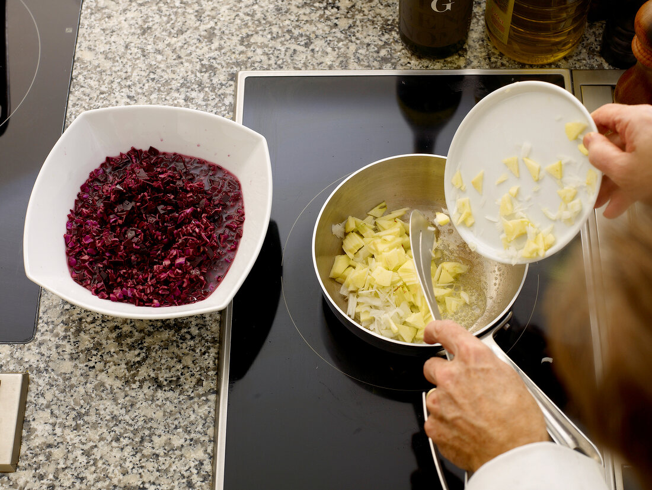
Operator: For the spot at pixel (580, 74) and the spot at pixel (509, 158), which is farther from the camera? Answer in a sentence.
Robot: That would be the spot at pixel (580, 74).
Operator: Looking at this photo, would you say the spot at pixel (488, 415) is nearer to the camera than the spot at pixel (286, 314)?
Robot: Yep.
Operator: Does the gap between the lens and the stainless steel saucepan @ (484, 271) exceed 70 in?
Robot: Nope.
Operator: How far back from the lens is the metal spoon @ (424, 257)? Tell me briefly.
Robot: Estimated at 26.8 in.
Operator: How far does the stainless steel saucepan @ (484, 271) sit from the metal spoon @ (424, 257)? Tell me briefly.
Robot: About 3.9 in apart.
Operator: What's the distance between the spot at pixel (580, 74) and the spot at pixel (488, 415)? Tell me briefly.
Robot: ~17.1 in
